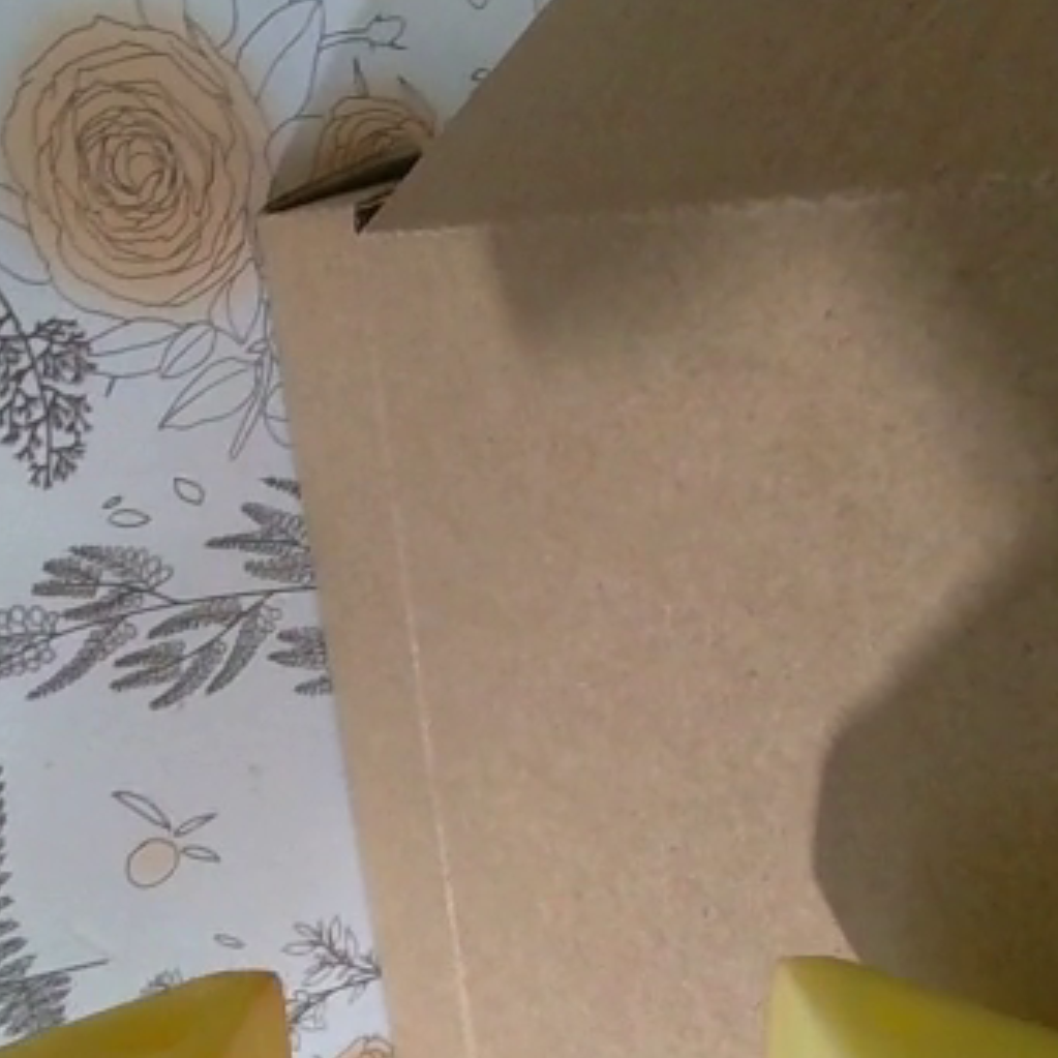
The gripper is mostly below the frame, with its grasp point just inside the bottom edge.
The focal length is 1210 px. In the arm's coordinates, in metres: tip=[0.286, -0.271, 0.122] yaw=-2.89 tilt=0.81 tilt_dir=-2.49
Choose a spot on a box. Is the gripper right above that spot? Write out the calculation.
Box: pixel (746, 457)
Spot straight below the gripper: (7, 745)
Offset right in the picture: about 0.024 m
Offset up in the picture: about 0.042 m
Picture right, in the arm's axes = (cos(yaw), sin(yaw)) = (cos(-2.89), sin(-2.89)) = (-0.969, -0.249)
Picture up, in the arm's axes = (-sin(yaw), cos(yaw)) = (0.249, -0.969)
Move = offset right * picture right + offset up * picture up = 0.024 * (-0.969, -0.249) + 0.042 * (0.249, -0.969) = (-0.013, -0.047) m
Target = tip + move = (0.286, -0.271) + (-0.013, -0.047) = (0.273, -0.318) m
Distance to move = sqrt((-0.013)^2 + (-0.047)^2) = 0.049 m
Lined up (within 0.02 m)? 0.049 >= 0.02, so no
